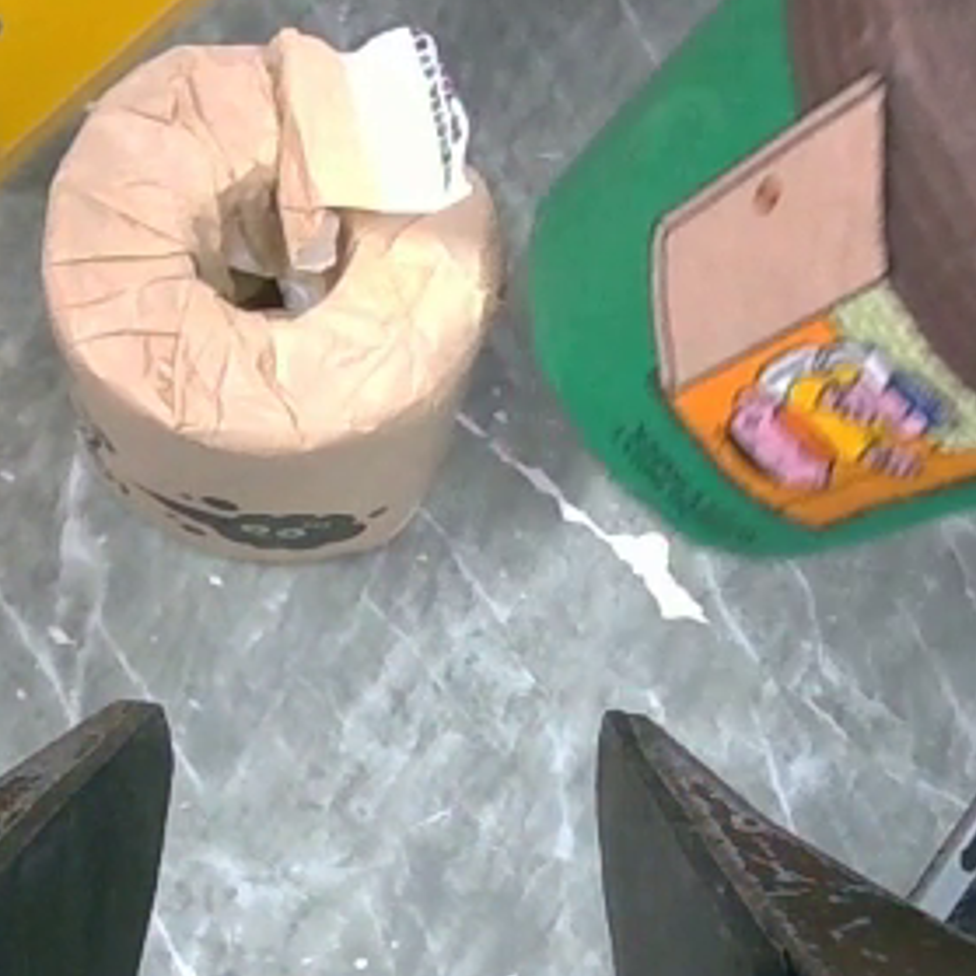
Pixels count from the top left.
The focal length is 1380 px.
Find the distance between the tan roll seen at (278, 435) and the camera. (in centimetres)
approximately 31.4 centimetres

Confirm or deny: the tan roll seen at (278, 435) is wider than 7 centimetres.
yes

